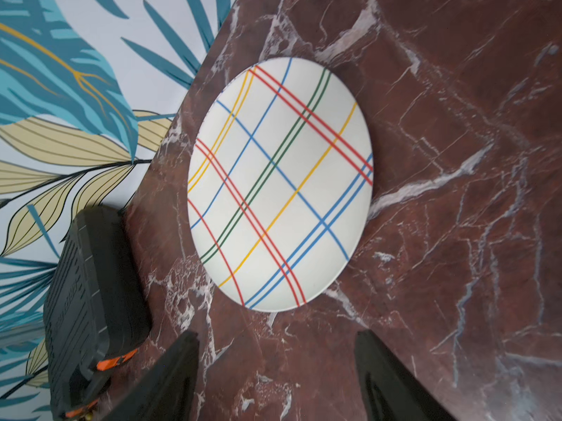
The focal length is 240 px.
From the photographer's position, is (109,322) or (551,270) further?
(109,322)

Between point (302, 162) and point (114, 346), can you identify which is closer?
point (302, 162)

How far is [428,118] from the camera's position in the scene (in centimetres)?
18.4

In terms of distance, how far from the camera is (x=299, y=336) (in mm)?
245

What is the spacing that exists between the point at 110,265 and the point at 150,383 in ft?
1.47

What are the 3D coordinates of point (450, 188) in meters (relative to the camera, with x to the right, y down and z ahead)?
(0.123, -0.015, 0.175)

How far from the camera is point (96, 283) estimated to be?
0.39 m

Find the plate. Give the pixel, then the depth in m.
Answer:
(280, 183), 0.261 m

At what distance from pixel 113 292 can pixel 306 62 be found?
44.2 centimetres

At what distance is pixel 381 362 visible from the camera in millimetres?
76

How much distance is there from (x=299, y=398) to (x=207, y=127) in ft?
1.05

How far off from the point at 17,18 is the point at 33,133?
151mm

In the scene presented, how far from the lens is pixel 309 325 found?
0.782 ft

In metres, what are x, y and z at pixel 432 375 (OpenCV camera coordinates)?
(0.111, 0.112, 0.178)

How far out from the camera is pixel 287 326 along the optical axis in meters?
0.25

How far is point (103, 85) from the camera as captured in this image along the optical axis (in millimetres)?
348

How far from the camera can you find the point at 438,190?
7.06 inches

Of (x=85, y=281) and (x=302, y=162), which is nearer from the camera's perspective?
(x=302, y=162)
